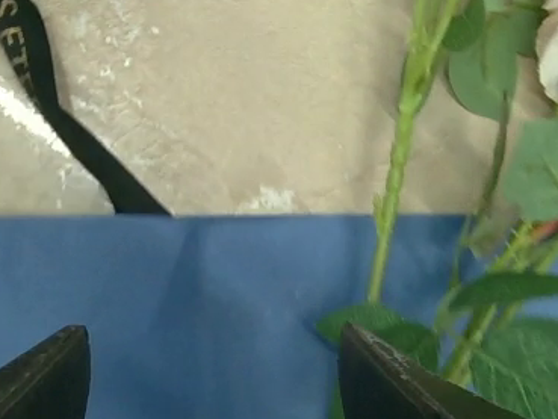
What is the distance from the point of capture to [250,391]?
0.709ft

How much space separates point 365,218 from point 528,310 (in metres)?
0.08

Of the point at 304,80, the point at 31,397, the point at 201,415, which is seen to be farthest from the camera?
the point at 304,80

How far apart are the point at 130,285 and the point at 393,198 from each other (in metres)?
0.10

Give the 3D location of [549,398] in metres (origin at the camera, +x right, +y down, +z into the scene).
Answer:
(0.071, 0.050, 0.159)

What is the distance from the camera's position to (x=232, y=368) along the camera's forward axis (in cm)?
21.6

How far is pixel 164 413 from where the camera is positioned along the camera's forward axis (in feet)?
0.69

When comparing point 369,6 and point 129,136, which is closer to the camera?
point 129,136

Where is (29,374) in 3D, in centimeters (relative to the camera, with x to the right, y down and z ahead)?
(-4.5, 3.0, 10.1)

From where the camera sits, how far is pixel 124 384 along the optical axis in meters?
0.21

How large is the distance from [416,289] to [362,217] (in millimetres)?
35

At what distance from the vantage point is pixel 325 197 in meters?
0.23

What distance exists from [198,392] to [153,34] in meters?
0.14

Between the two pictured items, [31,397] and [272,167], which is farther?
[272,167]

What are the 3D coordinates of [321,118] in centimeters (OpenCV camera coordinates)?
(1.6, -3.4, 23.5)

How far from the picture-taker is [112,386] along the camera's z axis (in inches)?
8.18

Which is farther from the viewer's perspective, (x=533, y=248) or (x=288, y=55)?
(x=288, y=55)

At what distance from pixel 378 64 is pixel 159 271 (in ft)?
0.38

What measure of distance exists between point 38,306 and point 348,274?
0.12 metres

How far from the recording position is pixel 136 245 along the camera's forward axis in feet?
0.71

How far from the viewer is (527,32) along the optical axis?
0.25 metres

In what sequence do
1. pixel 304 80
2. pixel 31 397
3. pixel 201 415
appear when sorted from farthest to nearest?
pixel 304 80, pixel 201 415, pixel 31 397

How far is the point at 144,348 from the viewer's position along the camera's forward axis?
211 mm
